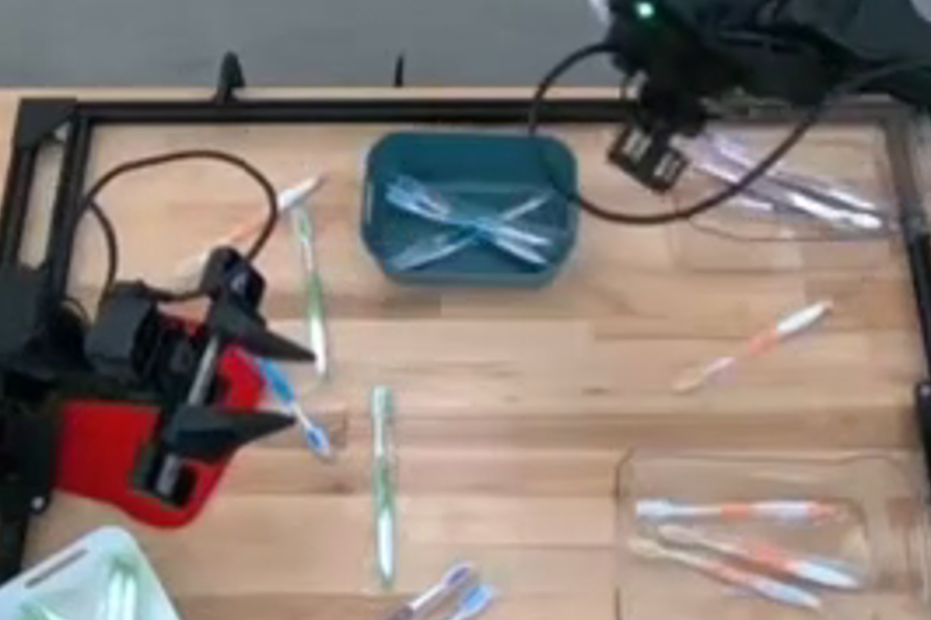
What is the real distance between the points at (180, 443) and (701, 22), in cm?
43.7
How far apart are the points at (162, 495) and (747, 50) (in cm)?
47.2
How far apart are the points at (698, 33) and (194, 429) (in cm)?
41.9
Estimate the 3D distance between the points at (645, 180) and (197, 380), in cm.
35.7
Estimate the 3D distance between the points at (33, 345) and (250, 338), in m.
0.142
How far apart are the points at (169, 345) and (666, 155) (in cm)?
38.5
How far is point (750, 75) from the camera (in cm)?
73.0
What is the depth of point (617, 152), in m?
0.829
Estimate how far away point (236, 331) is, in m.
0.767
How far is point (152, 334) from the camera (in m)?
0.751
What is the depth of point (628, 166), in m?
0.832
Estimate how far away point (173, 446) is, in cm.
73.6
